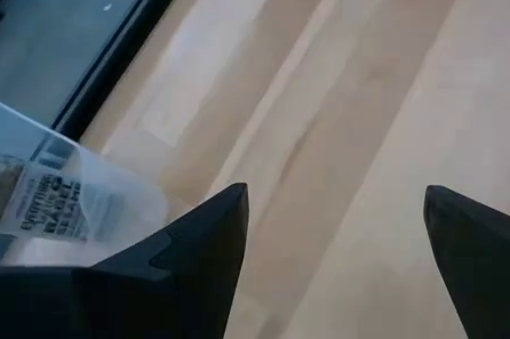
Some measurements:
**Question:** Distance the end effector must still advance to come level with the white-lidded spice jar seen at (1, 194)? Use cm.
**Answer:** 8.3 cm

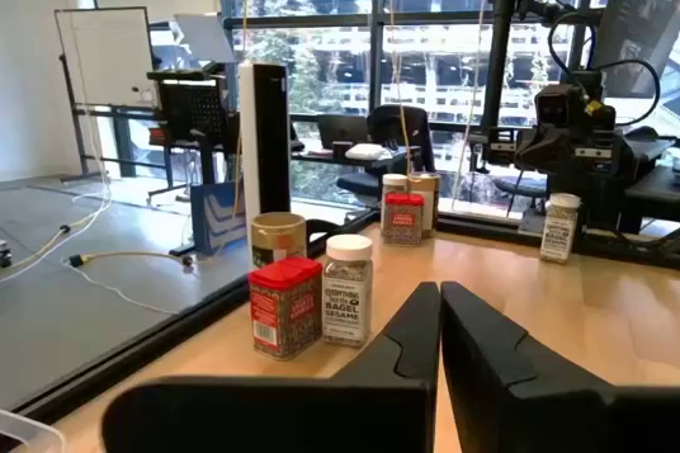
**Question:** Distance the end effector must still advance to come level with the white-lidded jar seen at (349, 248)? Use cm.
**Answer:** 26.5 cm

